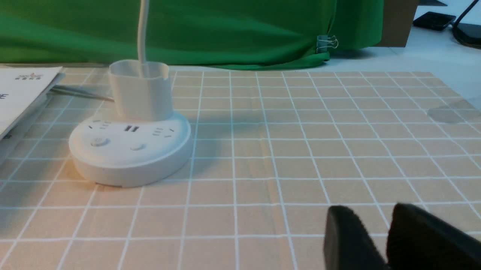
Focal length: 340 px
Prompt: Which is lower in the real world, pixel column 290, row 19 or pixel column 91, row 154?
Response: Pixel column 91, row 154

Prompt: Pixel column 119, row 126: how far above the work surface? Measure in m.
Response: 0.030 meters

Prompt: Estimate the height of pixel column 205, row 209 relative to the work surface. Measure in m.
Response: 0.000 meters

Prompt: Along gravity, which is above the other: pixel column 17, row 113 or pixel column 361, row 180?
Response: Pixel column 17, row 113

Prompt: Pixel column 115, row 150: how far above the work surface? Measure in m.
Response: 0.031 meters

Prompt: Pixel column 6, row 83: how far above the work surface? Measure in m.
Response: 0.044 meters

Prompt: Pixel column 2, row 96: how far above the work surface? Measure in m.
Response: 0.043 meters

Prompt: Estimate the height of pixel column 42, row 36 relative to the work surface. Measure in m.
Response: 0.049 meters

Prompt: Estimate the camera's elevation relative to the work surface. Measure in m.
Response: 0.250 meters

